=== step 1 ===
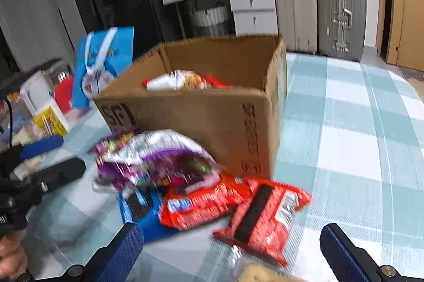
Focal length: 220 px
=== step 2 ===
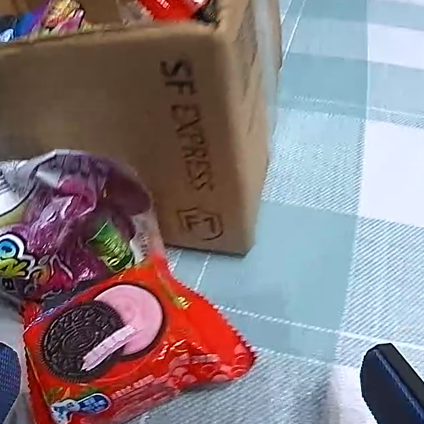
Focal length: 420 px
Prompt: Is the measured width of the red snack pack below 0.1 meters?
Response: Yes.

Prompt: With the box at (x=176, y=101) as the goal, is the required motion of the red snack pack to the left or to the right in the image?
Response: Right.

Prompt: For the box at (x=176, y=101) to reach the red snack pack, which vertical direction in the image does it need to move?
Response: Down.

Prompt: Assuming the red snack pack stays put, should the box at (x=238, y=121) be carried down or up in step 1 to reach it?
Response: Down.

